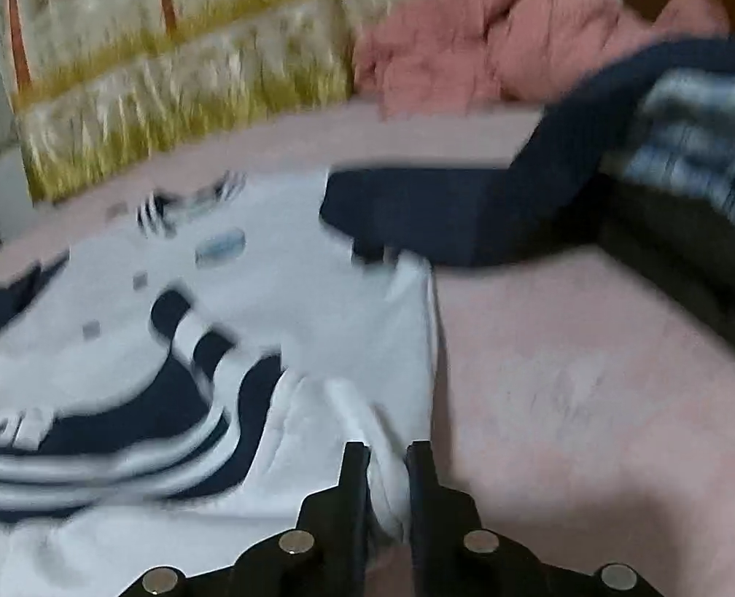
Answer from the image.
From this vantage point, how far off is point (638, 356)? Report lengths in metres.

around 0.200 m

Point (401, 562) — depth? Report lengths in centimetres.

around 13.8 cm

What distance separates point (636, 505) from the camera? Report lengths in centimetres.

around 13.2 cm

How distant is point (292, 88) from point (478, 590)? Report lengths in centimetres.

around 131.6 cm

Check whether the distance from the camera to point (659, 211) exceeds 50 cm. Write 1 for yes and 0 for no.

0

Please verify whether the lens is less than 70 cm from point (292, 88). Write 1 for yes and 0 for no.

0

